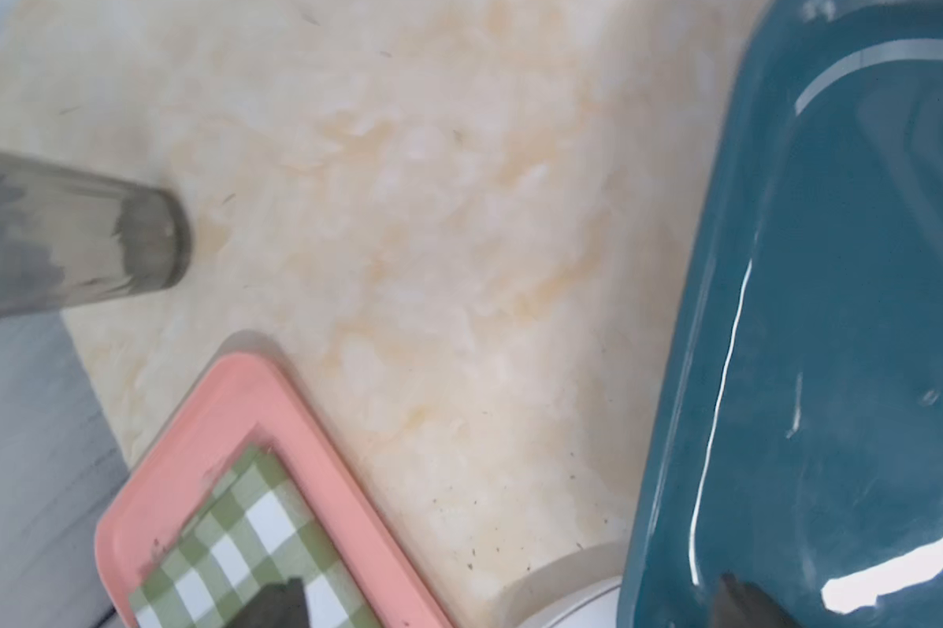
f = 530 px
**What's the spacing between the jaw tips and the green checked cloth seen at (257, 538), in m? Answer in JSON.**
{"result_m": 0.233}

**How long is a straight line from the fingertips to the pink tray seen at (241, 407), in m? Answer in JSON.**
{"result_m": 0.248}

